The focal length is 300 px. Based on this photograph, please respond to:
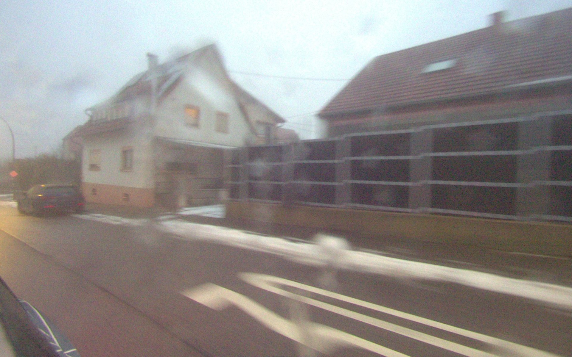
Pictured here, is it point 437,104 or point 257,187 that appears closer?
point 257,187

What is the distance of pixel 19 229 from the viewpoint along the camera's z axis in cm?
1011

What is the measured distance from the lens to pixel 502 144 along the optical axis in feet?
17.9

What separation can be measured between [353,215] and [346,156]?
1.46 m

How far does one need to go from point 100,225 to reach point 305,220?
24.4ft

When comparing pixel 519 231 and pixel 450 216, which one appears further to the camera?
pixel 450 216

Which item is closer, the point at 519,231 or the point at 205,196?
the point at 519,231

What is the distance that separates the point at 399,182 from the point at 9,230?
1235 centimetres

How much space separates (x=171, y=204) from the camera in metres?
17.0

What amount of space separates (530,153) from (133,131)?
17351 millimetres

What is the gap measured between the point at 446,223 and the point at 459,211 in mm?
350

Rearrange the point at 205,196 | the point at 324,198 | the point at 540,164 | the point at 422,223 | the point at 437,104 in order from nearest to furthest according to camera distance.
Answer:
the point at 540,164
the point at 422,223
the point at 324,198
the point at 437,104
the point at 205,196

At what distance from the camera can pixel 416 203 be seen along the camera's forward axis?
6414 mm

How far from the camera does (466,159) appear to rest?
5.88m

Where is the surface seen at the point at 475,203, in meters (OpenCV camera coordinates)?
(3.74, 0.49, 5.74)

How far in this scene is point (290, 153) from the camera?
880 cm

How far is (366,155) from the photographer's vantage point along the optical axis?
285 inches

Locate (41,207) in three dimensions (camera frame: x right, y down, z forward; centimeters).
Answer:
(-1048, 127, 1300)

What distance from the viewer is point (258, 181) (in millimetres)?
9539

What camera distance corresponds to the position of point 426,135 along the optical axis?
6351 mm

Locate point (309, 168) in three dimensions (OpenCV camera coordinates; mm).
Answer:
(772, -234, 8303)

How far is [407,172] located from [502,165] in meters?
1.72

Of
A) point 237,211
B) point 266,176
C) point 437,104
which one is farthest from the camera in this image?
point 437,104
